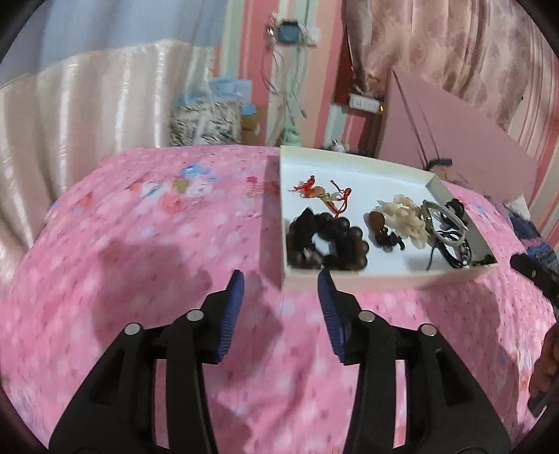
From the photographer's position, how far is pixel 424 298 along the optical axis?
0.188 meters

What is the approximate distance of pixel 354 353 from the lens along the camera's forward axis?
6.4 centimetres

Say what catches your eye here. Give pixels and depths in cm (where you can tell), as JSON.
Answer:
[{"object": "shallow white box", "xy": [353, 163], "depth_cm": 35.4}, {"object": "brown pendant", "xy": [377, 221], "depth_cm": 25.3}, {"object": "pink floral bedspread", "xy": [139, 244], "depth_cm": 19.5}, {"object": "red knotted charm", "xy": [322, 194], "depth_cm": 29.8}, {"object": "dark wooden bead bracelet", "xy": [326, 240]}]

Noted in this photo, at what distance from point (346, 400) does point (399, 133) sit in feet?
3.341

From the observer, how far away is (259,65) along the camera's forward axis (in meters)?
0.771

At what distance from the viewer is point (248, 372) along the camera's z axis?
130 mm

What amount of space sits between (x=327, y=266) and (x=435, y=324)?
0.458 ft

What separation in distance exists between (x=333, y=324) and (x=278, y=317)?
0.312ft

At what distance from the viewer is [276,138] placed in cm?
100.7

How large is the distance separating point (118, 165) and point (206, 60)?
74.2 cm

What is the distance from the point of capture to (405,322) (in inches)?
6.59

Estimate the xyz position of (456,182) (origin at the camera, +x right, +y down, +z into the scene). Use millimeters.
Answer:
(838, -191, 755)

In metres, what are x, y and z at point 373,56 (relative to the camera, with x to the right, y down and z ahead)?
(0.428, -0.761, 0.697)

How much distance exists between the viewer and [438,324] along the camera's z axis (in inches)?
6.42

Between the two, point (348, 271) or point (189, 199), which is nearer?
point (348, 271)

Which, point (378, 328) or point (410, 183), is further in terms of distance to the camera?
point (410, 183)

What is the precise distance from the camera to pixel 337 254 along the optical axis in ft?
0.678

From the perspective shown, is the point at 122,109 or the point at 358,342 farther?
the point at 122,109
